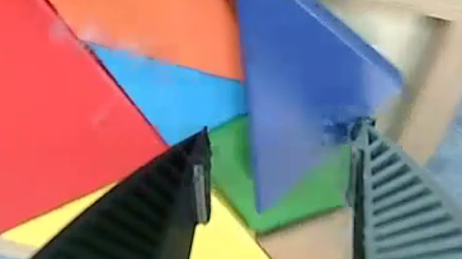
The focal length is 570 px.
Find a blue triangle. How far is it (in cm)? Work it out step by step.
Pixel: (317, 78)
Edges: (246, 74), (385, 60)
Apparent size = √((385 - 246)² + (74 - 60)²) = 140 px
Actual size ≈ 3.0 cm
Depth = focal length × actual size / apparent size = 570 × 3.0 / 140 = 12.2 cm
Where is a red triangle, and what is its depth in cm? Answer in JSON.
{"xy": [69, 135], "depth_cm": 14.7}
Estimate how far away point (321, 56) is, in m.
0.121
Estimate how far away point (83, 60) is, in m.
0.135
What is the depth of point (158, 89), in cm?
13.7
